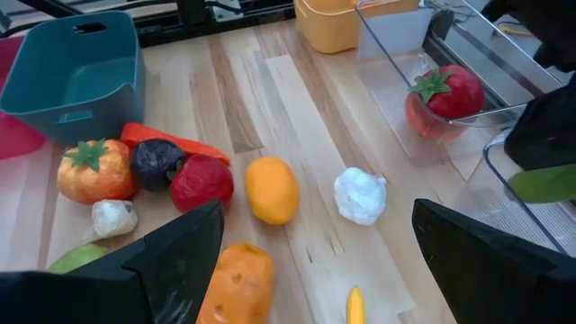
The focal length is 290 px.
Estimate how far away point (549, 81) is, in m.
0.317
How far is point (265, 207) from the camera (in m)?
0.294
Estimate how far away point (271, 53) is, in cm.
51.1
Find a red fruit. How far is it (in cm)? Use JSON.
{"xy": [202, 184], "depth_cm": 29.5}
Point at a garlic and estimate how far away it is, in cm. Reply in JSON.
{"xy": [358, 189], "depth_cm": 30.1}
